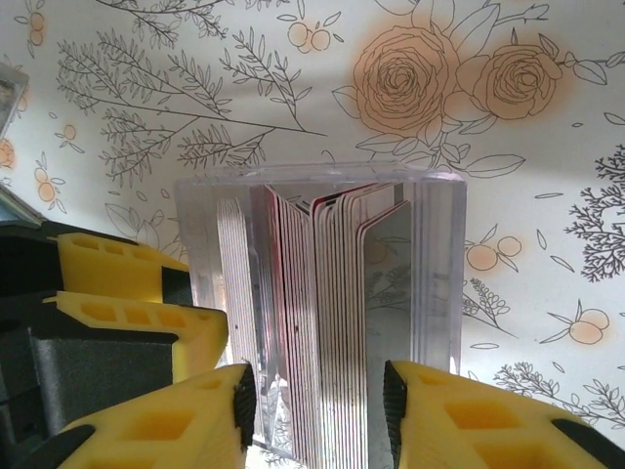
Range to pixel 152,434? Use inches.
Approx. 2.8 in

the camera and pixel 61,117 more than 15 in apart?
Nope

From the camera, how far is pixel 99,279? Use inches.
Approx. 6.2 in

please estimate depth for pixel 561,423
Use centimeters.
Approx. 6.1 cm

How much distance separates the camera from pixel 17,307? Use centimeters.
Approx. 10.6 cm

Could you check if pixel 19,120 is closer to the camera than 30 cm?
Yep

